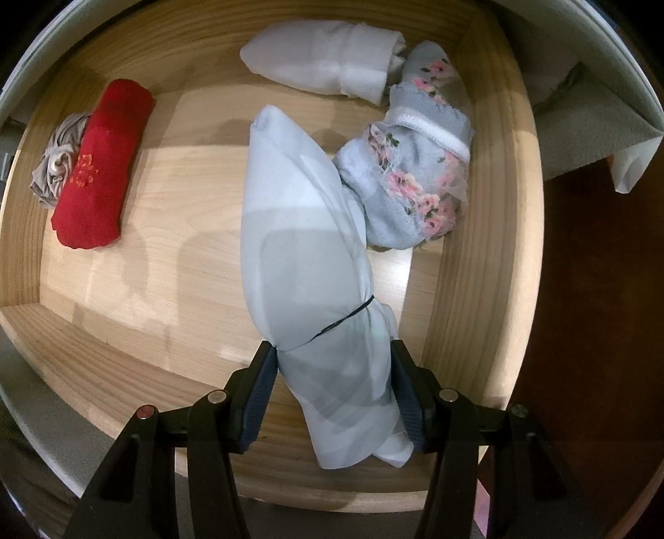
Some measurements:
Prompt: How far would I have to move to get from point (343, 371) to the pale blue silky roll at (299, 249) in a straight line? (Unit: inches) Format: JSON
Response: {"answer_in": 1.7}

